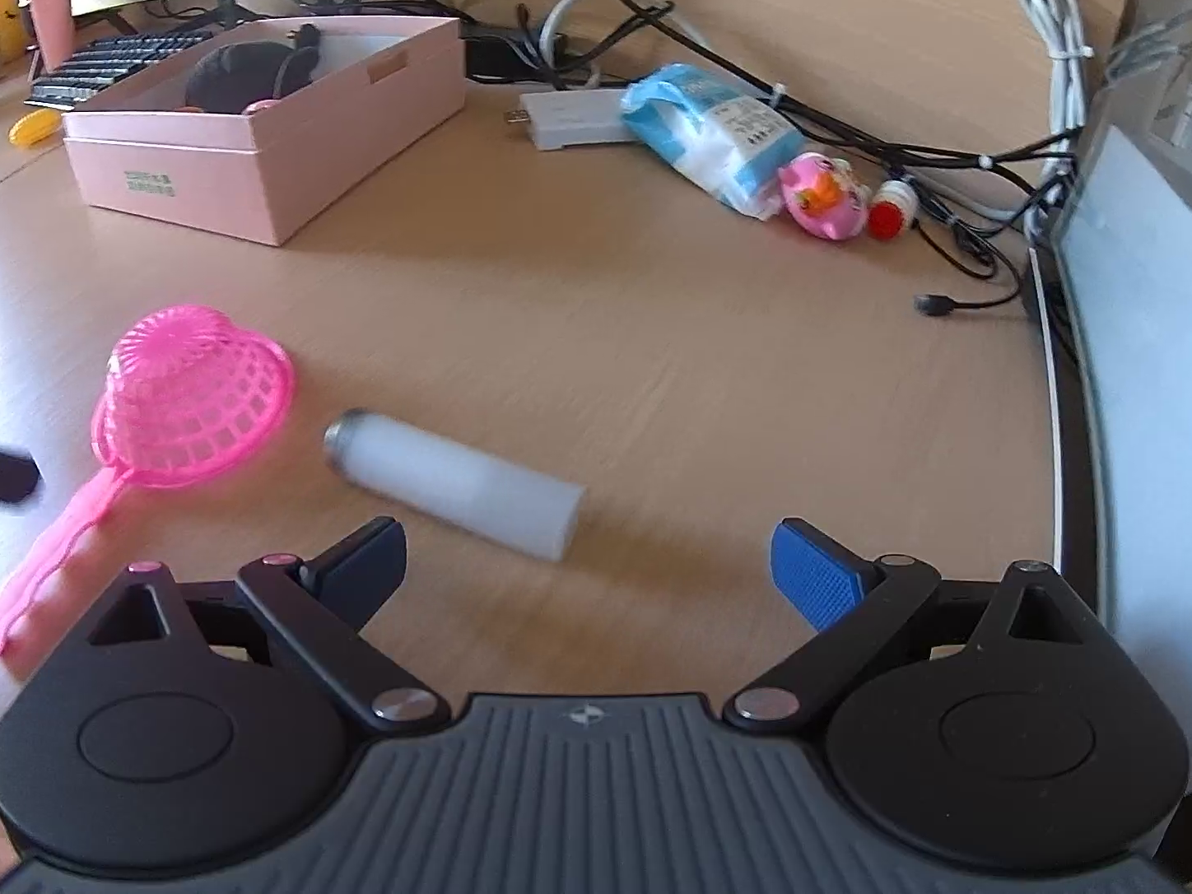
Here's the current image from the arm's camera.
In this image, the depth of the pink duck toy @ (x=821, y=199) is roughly twenty-eight centimetres.
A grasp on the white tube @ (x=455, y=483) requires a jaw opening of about two centimetres.
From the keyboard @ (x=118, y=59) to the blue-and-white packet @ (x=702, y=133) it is sixty-two centimetres.
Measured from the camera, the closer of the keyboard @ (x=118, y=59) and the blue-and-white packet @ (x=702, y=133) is the blue-and-white packet.
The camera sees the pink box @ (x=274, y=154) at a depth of twenty-four centimetres.
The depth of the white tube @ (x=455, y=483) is sixteen centimetres.
